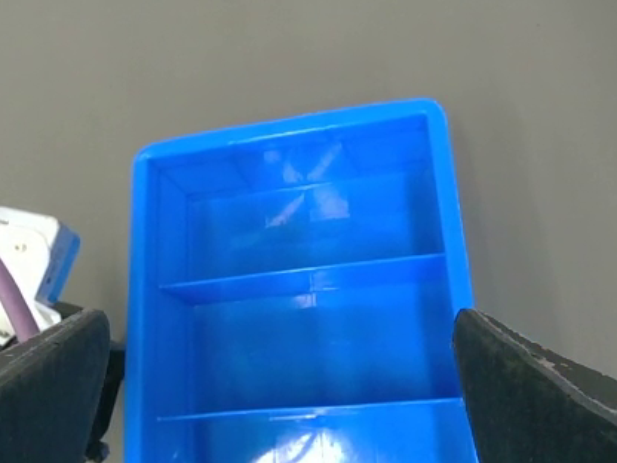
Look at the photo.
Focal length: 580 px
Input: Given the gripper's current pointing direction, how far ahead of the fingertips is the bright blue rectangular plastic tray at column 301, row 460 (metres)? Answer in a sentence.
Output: Only counting the approach direction, the bright blue rectangular plastic tray is forward of the fingertip plane by 0.054 meters.
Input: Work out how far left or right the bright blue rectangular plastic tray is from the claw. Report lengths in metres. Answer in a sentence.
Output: Laterally, the bright blue rectangular plastic tray lies away from the gripper tips by 0.009 meters right.
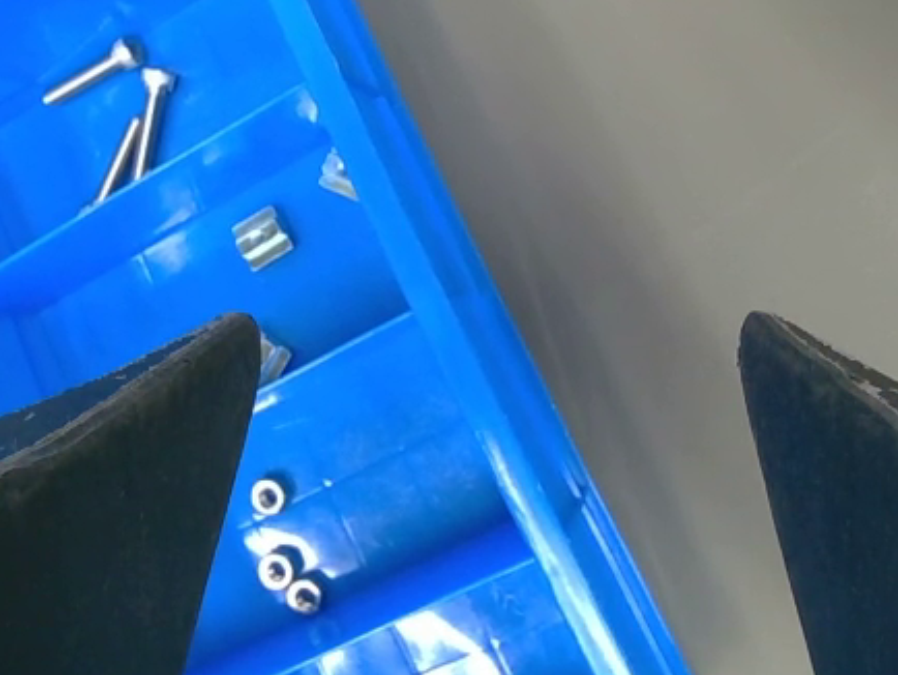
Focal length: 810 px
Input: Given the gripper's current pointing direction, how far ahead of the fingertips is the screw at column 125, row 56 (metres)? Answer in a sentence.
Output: Only counting the approach direction, the screw at column 125, row 56 is forward of the fingertip plane by 0.184 meters.
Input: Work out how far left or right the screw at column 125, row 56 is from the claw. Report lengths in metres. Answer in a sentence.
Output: Laterally, the screw at column 125, row 56 lies away from the gripper tips by 0.157 meters left.
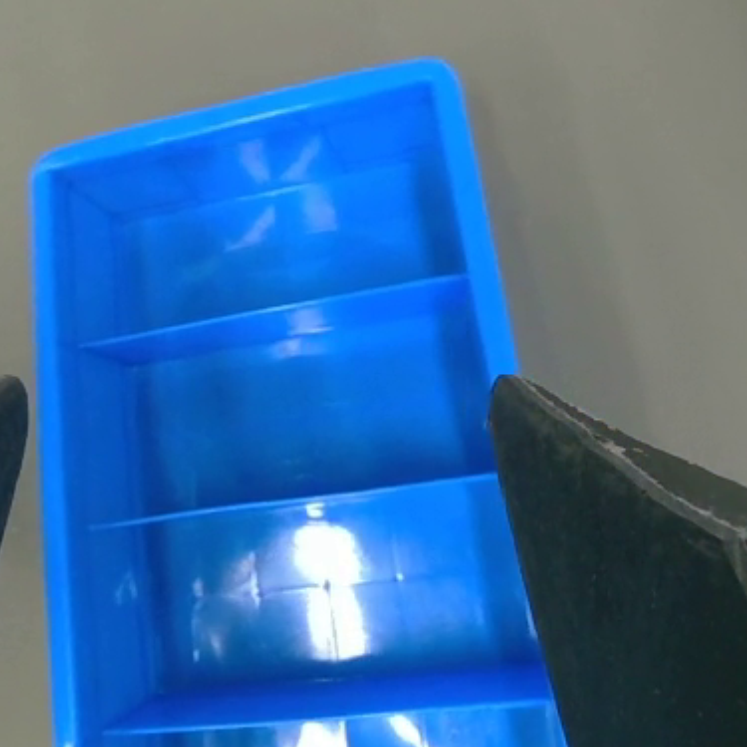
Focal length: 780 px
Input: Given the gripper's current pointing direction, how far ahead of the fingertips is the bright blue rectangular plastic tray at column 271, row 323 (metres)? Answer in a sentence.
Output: Only counting the approach direction, the bright blue rectangular plastic tray is forward of the fingertip plane by 0.141 meters.
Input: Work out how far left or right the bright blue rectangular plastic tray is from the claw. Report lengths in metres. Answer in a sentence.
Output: Laterally, the bright blue rectangular plastic tray lies away from the gripper tips by 0.003 meters right.
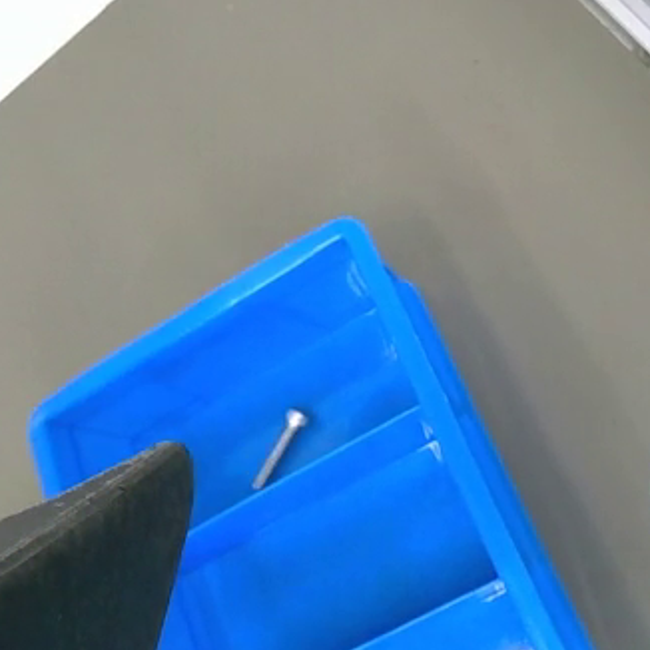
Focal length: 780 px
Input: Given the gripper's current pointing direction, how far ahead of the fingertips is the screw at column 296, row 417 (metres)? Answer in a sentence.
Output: Only counting the approach direction, the screw at column 296, row 417 is forward of the fingertip plane by 0.168 meters.
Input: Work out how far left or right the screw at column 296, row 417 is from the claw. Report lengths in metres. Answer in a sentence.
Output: Laterally, the screw at column 296, row 417 lies away from the gripper tips by 0.075 meters left.
